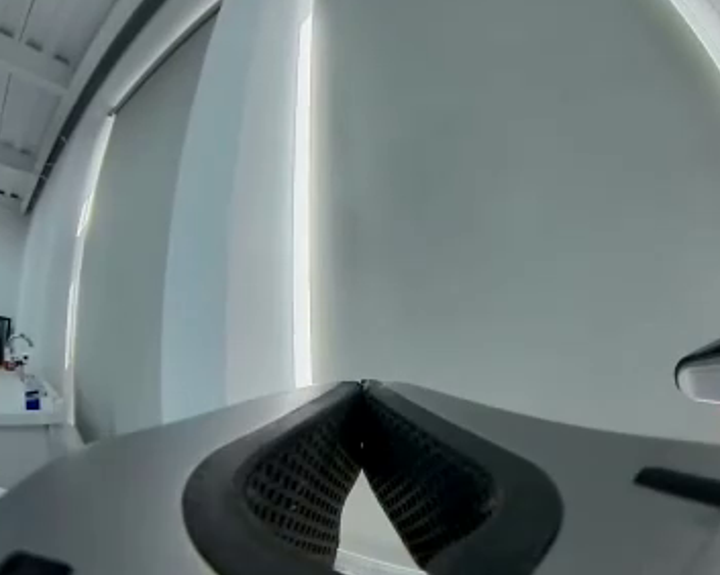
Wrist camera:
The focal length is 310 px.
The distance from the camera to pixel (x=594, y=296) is 0.386 m.
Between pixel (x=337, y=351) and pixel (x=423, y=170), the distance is 0.372 m.
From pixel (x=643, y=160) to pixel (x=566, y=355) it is 0.327 m.
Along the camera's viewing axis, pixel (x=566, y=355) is 0.399 m out.
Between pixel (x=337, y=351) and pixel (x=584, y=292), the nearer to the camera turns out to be pixel (x=584, y=292).
